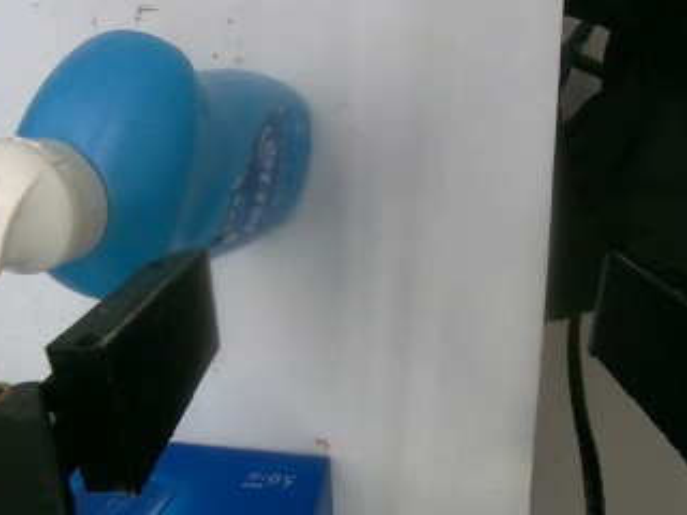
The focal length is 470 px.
Judging by eye, the white cap at (16,211) is 10.6 cm from the camera.
The distance between the camera and the bottle at (174,151) comes out to 13.6 cm.
Of point (503,69) and point (428,404), the one sitting further away is point (428,404).
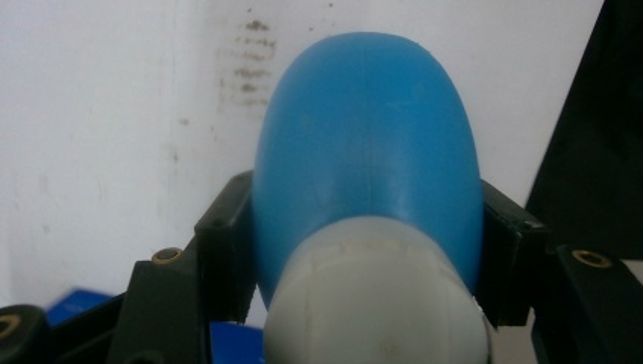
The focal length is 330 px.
Judging by eye, the blue bottle at (367,160) is 7.4 cm from the camera.
The distance between the camera and point (25,105) comes out to 27.1 cm.
Of point (602,214) and point (234,254), the one sitting further away is point (602,214).
